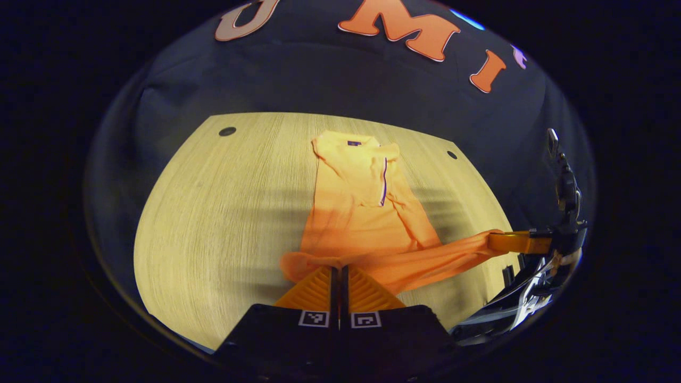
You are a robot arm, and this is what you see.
farther item, point [325, 297] vs the shirt located at [362, 213] ... the shirt located at [362, 213]
depth of the tabletop located at [223, 213] ... 26.1 centimetres
less depth (point [398, 202] vs point [338, 218]) ... point [338, 218]
range to point [284, 240] ... 26.0 centimetres
point [352, 114] camera range ... 58.6 centimetres
point [343, 199] camera distance ... 33.3 centimetres
point [372, 105] depth ... 54.5 centimetres
